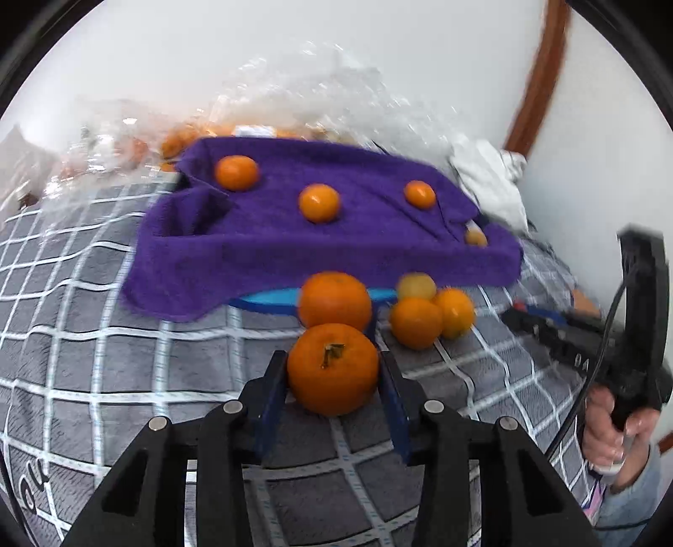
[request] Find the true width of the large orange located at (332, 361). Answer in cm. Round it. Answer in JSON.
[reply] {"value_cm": 4}
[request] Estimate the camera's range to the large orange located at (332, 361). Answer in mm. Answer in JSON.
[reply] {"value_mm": 104}
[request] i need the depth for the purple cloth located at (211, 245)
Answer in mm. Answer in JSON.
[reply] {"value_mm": 127}
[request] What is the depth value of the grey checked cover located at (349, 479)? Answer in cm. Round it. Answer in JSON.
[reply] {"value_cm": 10}
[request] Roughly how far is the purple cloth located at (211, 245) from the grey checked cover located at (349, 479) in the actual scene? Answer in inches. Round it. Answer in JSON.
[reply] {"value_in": 5}
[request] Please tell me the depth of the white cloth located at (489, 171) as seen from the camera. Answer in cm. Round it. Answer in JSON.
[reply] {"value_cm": 33}
